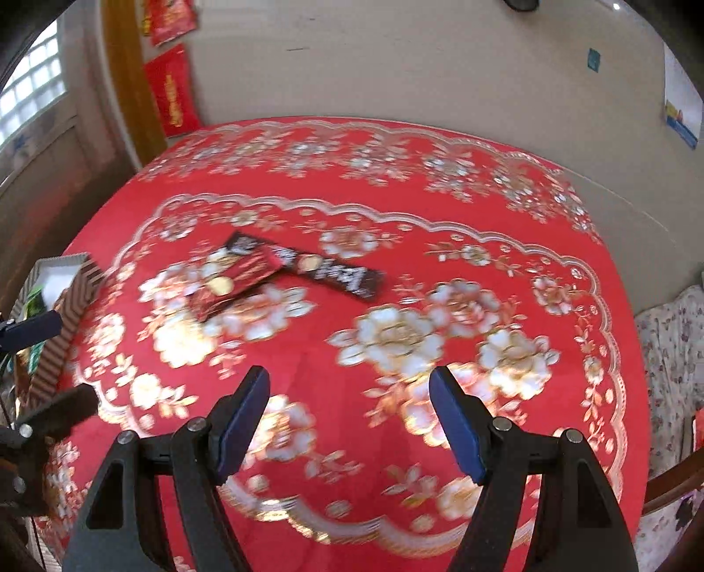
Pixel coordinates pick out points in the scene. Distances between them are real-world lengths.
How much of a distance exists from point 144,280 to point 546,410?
37.2cm

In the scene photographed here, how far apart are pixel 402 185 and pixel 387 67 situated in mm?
289

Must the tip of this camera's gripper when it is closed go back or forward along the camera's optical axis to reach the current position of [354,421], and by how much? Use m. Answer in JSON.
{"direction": "forward", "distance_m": 0.023}

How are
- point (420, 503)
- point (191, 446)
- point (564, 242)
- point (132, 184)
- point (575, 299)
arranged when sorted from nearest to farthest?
point (191, 446)
point (420, 503)
point (575, 299)
point (564, 242)
point (132, 184)

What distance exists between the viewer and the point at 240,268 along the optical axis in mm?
208

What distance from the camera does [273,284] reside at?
21.3 centimetres

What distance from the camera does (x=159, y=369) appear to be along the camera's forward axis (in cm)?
16.8

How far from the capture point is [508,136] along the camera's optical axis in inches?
15.21

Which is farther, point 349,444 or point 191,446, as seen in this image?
point 349,444

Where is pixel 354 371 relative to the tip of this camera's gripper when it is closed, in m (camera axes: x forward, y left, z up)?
(0.041, -0.003, -0.012)

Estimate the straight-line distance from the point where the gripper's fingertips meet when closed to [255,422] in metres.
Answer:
0.05

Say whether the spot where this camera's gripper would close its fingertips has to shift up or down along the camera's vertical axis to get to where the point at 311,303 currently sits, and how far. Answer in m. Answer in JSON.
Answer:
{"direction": "up", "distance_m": 0.031}

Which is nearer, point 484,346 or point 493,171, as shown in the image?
point 484,346

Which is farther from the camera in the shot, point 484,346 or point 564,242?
point 564,242

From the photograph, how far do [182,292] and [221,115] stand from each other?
0.53m

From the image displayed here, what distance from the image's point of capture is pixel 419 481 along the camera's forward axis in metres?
0.13

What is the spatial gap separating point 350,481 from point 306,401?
0.189ft

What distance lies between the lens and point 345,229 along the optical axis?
0.25 m

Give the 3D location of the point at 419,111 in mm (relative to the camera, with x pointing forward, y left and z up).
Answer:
(411, -133, 348)

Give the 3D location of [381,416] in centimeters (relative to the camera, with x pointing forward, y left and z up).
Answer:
(15.3, -2.0, -7.3)

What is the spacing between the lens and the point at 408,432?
0.480 feet

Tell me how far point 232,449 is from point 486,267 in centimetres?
23.2

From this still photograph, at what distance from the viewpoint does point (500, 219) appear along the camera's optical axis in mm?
258

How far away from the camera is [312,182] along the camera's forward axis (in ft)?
0.98

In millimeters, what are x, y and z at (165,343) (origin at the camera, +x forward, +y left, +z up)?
(181, 149, -38)

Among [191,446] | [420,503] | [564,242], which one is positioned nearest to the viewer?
[191,446]

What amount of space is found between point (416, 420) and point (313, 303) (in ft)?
0.36
